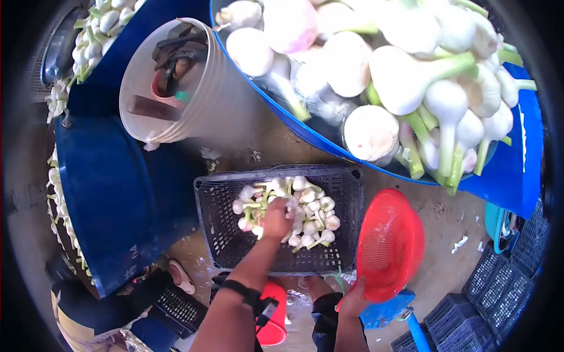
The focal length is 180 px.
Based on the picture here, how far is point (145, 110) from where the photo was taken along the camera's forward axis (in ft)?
0.617

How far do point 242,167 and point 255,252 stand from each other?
1.257 ft

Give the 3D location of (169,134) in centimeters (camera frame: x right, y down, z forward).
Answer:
(-21.7, -8.5, 30.1)

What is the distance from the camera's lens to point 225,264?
0.499m

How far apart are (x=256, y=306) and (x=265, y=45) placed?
1.272ft

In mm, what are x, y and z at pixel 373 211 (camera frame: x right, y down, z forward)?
(216, 76, 367)

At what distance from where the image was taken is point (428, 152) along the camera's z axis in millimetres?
150

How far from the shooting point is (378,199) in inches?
13.08

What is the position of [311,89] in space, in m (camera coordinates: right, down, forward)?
(0.032, -0.090, 0.166)

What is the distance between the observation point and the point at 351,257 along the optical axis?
46.2cm

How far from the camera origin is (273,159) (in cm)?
66.9

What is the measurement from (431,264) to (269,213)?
0.993 metres

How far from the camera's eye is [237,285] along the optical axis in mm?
285

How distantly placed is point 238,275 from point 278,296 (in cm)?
48.1

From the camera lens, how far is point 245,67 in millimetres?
160

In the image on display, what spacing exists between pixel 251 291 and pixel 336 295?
38.1 centimetres

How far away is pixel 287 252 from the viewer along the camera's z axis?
1.861ft
